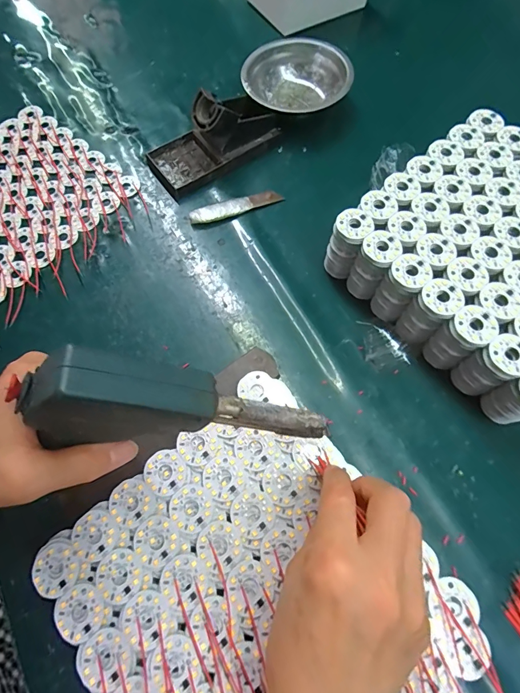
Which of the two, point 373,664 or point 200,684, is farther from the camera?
point 200,684

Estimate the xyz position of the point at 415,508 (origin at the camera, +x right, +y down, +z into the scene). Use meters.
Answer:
(0.120, 0.125, 0.325)

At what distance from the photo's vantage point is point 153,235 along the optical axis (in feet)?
1.286

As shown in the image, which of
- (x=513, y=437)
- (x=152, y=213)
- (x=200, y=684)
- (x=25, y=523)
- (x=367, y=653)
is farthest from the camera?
(x=152, y=213)

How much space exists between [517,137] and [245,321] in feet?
1.018

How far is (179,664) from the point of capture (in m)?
0.249

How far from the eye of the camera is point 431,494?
12.96 inches

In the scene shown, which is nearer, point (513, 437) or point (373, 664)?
point (373, 664)

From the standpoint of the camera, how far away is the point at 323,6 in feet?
1.616

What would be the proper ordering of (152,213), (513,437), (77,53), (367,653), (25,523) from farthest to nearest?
(77,53) > (152,213) > (513,437) > (25,523) > (367,653)

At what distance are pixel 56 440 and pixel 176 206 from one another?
0.295 m

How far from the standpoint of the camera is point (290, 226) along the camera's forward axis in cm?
40.3

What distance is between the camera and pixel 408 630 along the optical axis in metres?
0.205

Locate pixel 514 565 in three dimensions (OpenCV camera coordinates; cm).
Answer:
(18.5, 16.0, 31.7)

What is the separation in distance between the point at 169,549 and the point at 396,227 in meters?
0.309

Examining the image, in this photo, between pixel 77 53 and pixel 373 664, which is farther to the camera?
pixel 77 53

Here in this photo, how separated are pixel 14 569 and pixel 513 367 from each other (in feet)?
1.315

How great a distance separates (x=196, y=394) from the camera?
19.0cm

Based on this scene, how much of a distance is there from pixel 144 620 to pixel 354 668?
0.439 ft

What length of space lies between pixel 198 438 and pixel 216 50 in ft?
1.760

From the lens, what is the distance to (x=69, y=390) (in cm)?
15.6

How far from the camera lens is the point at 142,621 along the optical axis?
0.254 metres

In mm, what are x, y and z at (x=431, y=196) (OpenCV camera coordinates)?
(150, -136, 342)
